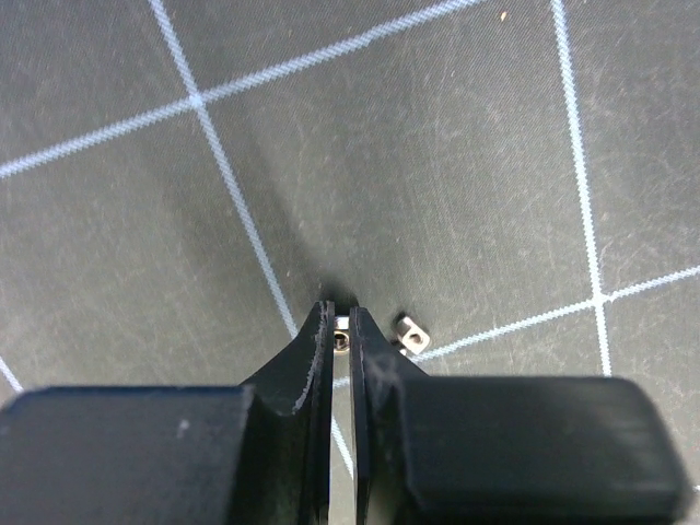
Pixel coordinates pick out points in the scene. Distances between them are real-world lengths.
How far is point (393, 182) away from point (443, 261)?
33 millimetres

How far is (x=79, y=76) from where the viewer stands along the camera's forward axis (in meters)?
0.124

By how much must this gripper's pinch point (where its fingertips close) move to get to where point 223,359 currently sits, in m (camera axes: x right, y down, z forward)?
(-0.044, 0.016, 0.008)

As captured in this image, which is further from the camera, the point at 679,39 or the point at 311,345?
the point at 679,39

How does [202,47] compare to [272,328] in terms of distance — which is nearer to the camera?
[202,47]

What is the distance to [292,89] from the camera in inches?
5.04

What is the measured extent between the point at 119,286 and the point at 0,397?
6.8 cm

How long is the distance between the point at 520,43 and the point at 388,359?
0.102m

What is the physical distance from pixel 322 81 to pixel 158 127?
5.2 centimetres

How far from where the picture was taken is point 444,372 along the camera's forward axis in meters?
0.164

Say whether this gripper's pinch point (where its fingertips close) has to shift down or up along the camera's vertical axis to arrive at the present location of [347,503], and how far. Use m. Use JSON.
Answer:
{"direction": "down", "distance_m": 0.085}

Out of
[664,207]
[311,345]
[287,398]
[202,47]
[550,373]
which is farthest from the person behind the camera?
[550,373]

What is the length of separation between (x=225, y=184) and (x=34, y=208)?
0.204 ft

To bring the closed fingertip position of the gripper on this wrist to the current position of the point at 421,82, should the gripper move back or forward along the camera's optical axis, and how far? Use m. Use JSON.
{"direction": "back", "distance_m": 0.020}

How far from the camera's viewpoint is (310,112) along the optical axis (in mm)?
131

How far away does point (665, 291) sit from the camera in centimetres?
15.7

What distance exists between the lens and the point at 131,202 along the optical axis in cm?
13.7

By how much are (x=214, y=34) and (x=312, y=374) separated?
3.96 inches

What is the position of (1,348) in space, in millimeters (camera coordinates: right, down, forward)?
(-125, 30, 152)

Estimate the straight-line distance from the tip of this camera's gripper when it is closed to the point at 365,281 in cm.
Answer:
1.5

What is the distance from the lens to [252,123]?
0.131 m

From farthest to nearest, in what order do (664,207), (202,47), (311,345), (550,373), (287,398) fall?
(550,373) > (664,207) > (202,47) > (311,345) > (287,398)

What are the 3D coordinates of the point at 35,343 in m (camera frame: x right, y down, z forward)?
(-0.113, 0.028, 0.152)

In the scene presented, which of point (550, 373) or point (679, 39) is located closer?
point (679, 39)

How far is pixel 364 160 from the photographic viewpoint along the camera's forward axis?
136mm

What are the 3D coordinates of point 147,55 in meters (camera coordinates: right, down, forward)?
(-0.059, -0.061, 0.123)

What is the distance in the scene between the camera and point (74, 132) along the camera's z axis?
0.129 m
